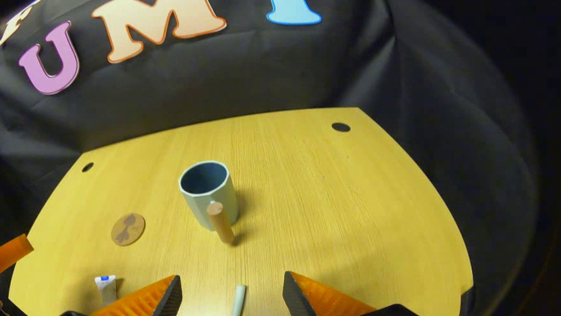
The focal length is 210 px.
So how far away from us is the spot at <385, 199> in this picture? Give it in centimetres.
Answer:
About 35.8 cm from the camera.
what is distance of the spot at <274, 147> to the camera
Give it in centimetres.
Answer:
The camera is 51.3 cm from the spot at <274, 147>.
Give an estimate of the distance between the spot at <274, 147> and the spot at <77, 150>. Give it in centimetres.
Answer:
Roughly 77.5 cm in a straight line.
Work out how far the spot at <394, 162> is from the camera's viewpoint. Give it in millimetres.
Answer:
Roughly 455 mm.
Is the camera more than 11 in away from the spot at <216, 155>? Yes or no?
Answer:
yes
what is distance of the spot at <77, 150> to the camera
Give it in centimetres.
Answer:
The spot at <77, 150> sits about 51.6 cm away.
